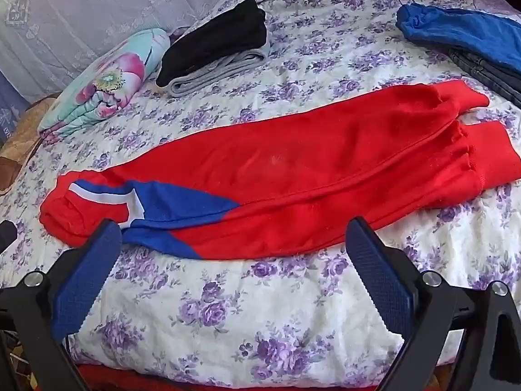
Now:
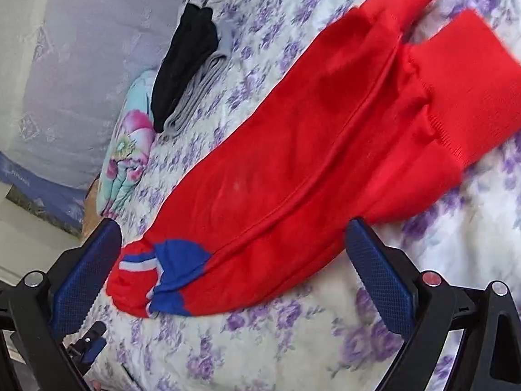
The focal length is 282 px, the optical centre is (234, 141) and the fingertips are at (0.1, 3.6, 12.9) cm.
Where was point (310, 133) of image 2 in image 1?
[373, 144]
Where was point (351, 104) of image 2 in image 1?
[413, 137]
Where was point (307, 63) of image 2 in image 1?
[377, 99]
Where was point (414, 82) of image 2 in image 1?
[463, 140]
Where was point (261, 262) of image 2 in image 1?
[304, 221]
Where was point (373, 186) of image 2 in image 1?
[432, 183]
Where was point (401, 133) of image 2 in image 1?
[451, 161]
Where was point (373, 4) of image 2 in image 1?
[442, 89]
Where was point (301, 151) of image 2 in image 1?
[360, 152]
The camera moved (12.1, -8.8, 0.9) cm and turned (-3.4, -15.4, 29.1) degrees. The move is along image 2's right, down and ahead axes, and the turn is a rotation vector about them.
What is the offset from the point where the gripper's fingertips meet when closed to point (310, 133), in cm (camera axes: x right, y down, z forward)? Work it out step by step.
In image 1: (373, 144)
Lens distortion: too large to triangulate
Estimated depth ≈ 20.1 cm
Right of the camera ≈ 5.6 cm
Down from the camera ≈ -0.6 cm
Offset = (right, down, depth) - fingertips = (5.6, -0.6, 20.1) - (0.1, 3.6, 12.9) = (5.5, -4.2, 7.2) cm
Between the fingers? no
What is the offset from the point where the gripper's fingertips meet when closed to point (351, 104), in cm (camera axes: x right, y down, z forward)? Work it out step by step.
In image 1: (413, 137)
Lens distortion: too large to triangulate
Estimated depth ≈ 16.4 cm
Right of the camera ≈ 7.3 cm
Down from the camera ≈ -2.3 cm
Offset = (right, down, depth) - fingertips = (7.3, -2.3, 16.4) - (0.1, 3.6, 12.9) = (7.2, -5.9, 3.5) cm
Between the fingers? no
